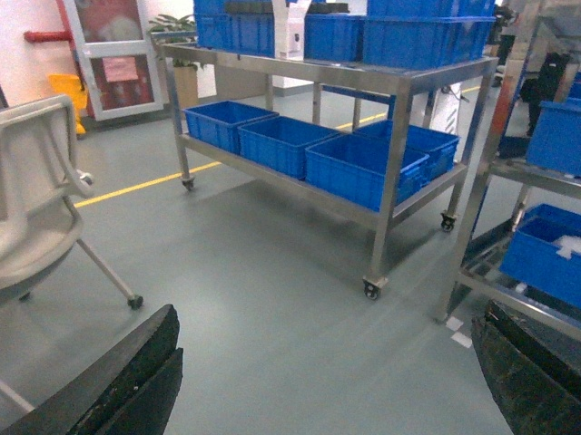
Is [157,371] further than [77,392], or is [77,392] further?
[157,371]

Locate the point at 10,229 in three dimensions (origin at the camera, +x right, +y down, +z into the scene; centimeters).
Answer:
(-69.0, 0.7, 87.3)

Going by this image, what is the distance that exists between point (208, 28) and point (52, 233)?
1.374m

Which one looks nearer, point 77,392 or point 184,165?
point 77,392

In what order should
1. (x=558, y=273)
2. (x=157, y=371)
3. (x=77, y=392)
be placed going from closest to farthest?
(x=77, y=392) < (x=157, y=371) < (x=558, y=273)

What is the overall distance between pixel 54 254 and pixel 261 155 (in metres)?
0.988

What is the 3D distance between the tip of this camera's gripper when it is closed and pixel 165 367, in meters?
0.044

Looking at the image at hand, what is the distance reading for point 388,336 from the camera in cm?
139.0

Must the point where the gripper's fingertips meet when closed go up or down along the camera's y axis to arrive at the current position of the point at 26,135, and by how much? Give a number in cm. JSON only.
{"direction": "up", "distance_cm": 24.4}

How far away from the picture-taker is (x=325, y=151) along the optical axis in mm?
1696

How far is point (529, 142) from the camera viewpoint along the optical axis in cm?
107.0

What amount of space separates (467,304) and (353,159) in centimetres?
83.4

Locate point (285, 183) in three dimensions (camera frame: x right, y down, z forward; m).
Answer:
(-0.063, -0.197, 1.672)

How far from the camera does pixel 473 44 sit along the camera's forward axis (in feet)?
4.753

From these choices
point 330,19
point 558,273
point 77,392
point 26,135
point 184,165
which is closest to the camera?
point 77,392

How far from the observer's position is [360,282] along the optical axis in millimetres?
1658

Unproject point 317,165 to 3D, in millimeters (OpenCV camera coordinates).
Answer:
(75, -259, 1549)

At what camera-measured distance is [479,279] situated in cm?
126.0

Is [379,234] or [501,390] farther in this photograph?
[379,234]

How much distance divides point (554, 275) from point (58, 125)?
5.061 ft

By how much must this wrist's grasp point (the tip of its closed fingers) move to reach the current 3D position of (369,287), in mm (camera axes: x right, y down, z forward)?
(283, 232, 1427)

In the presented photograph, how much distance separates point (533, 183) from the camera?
3.342 ft

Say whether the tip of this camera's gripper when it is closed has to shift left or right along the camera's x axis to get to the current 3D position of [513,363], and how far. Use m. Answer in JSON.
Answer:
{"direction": "right", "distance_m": 0.042}

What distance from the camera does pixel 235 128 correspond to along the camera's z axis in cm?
186.9

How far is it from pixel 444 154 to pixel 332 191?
1.844ft

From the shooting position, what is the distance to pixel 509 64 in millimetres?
940

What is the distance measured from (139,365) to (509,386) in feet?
0.283
